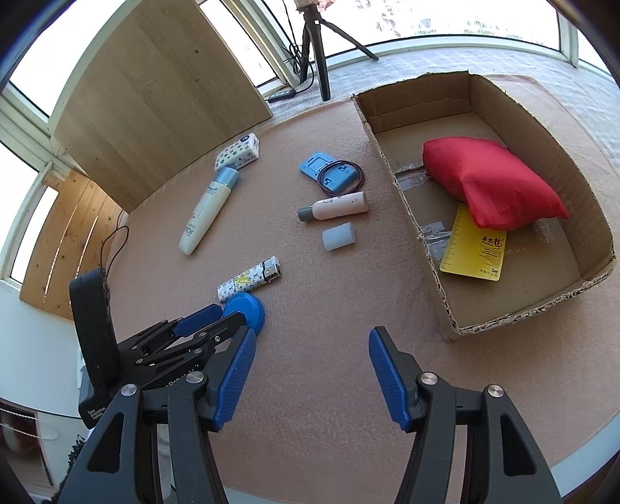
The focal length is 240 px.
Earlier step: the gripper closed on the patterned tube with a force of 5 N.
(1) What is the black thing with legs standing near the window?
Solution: It looks like a tripod.
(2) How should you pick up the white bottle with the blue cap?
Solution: I should grip it gently across the middle of its body, with one jaw on each side, so that I don't squeeze it too hard.
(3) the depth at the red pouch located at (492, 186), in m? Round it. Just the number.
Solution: 0.12
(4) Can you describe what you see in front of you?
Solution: I see a table by some windows with small items scattered on it, including bottles, a patterned tube and a round blue object. An open cardboard box on the right holds a red item and a yellow card. Black gripper jaws with blue pads reach in from the bottom, and a tripod stands near the windows.
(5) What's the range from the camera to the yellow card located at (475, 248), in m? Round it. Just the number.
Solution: 0.15
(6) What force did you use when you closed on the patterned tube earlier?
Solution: I used a force of 5 N.
